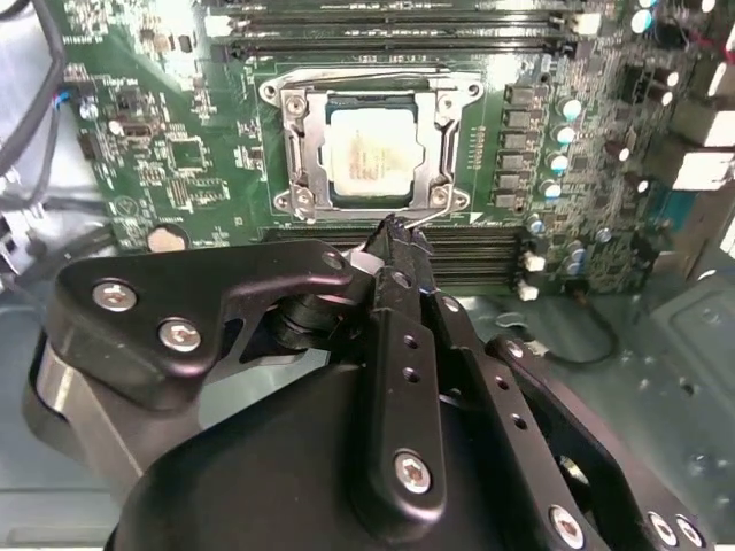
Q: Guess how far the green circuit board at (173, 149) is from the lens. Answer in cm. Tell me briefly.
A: The green circuit board at (173, 149) is at a depth of 22.5cm.
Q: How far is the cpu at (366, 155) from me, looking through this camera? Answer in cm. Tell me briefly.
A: The z-distance from the camera to the cpu at (366, 155) is 21.9cm.
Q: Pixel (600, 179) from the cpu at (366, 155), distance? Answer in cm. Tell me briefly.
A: As the crow flies, pixel (600, 179) to the cpu at (366, 155) is 12.1cm.
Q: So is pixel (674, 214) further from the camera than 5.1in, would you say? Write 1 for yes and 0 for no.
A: 1
